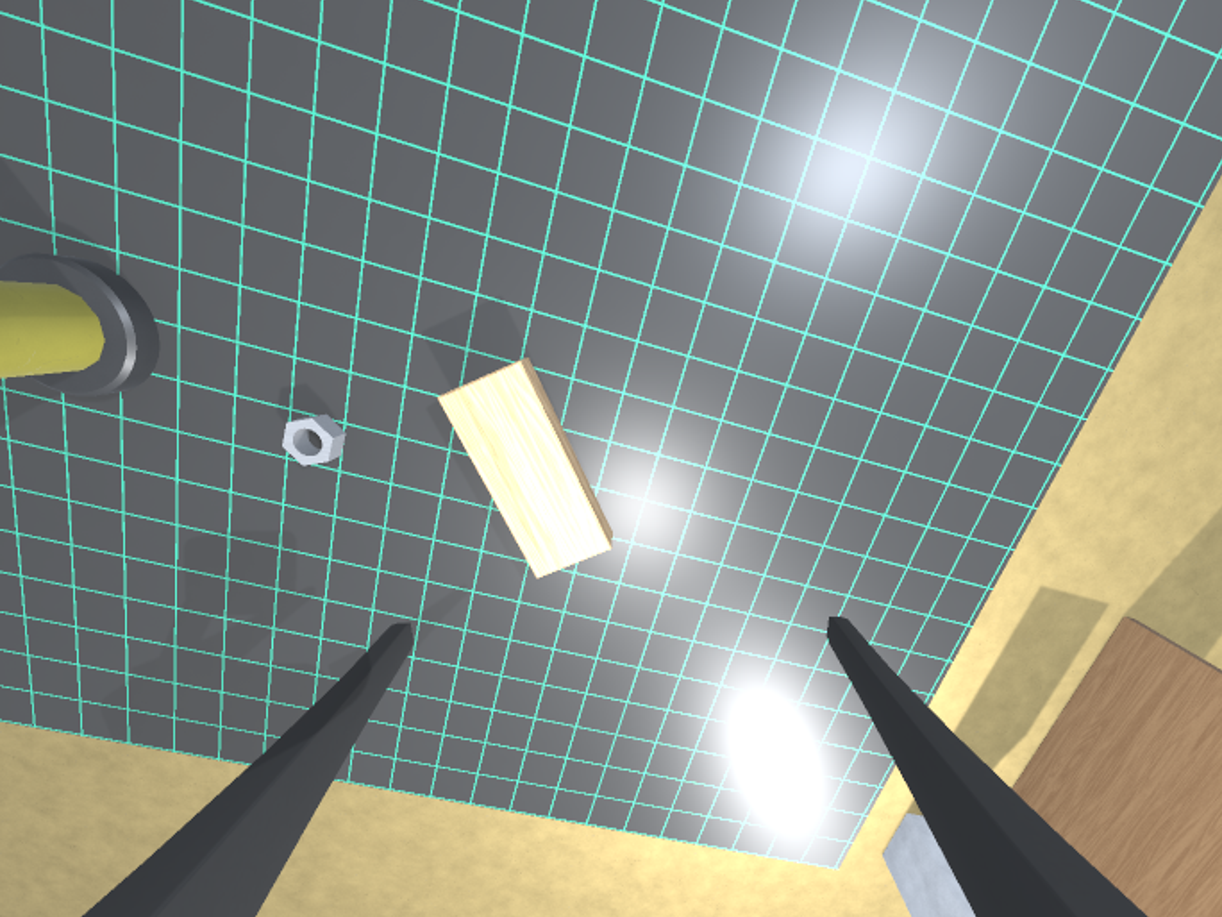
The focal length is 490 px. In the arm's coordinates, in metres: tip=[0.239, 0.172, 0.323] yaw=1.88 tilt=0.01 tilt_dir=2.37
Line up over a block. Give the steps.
Block: at (529, 467)
Where the gripper would land: (625, 410)
Error right in the picture ≈ -0.068 m
Error up in the picture ≈ -0.034 m
Picture right, in the arm's axes = (cos(yaw), sin(yaw)) = (cos(1.88), sin(1.88)) = (-0.304, 0.953)
Picture up, in the arm's axes = (-sin(yaw), cos(yaw)) = (-0.953, -0.304)
Move = error right · picture right + error up · picture up = -0.068 · (-0.304, 0.953) + (-0.034) · (-0.953, -0.304) = (0.053, -0.054) m
Target = tip + move = (0.239, 0.172) + (0.053, -0.054) = (0.292, 0.118) m
Length of the move = √(0.053² + (-0.054)²) = 0.076 m
Lined up already (within 0.02 m)? 0.076 ≥ 0.02, so no
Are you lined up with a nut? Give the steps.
Nut: at (304, 445)
Where the gripper would land: (625, 410)
Error right in the picture ≈ -0.235 m
Error up in the picture ≈ -0.024 m
Picture right, in the arm's axes = (cos(yaw), sin(yaw)) = (cos(1.88), sin(1.88)) = (-0.304, 0.953)
Picture up, in the arm's axes = (-sin(yaw), cos(yaw)) = (-0.953, -0.304)
Move = error right · picture right + error up · picture up = -0.235 · (-0.304, 0.953) + (-0.024) · (-0.953, -0.304) = (0.094, -0.217) m
Target = tip + move = (0.239, 0.172) + (0.094, -0.217) = (0.333, -0.045) m
Length of the move = √(0.094² + (-0.217)²) = 0.236 m
Lined up (within 0.02 m)? 0.236 ≥ 0.02, so no
